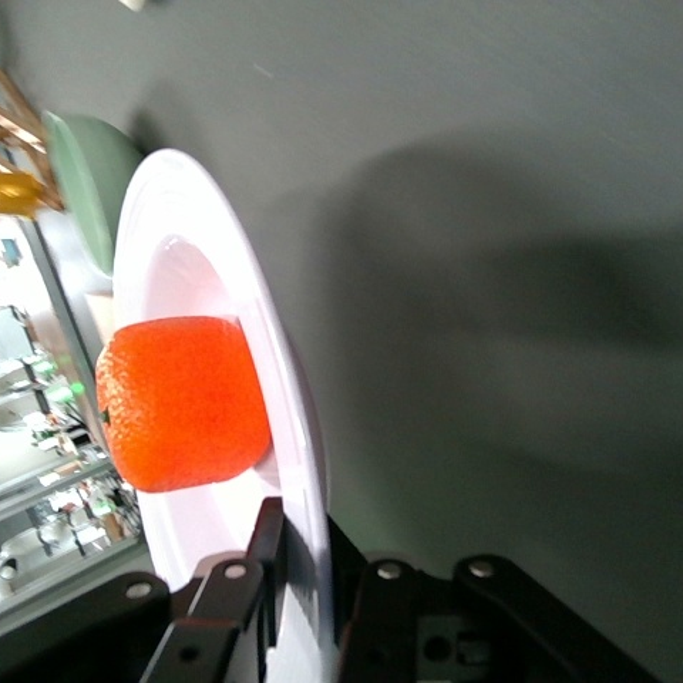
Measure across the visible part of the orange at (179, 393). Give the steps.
Actual size ~ 6.0 cm
Edges: (163, 319), (199, 484)
Size in pixels = sqrt((199 - 163)**2 + (484 - 319)**2) = 169 px
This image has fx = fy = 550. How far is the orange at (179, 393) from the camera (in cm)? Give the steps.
Distance = focal length * actual size / size in pixels = 550 * 6.0 / 169 = 19.5 cm
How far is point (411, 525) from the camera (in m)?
0.28
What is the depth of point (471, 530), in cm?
23.8
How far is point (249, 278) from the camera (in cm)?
12.9
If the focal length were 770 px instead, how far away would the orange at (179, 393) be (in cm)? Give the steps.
Distance = focal length * actual size / size in pixels = 770 * 6.0 / 169 = 27.3 cm
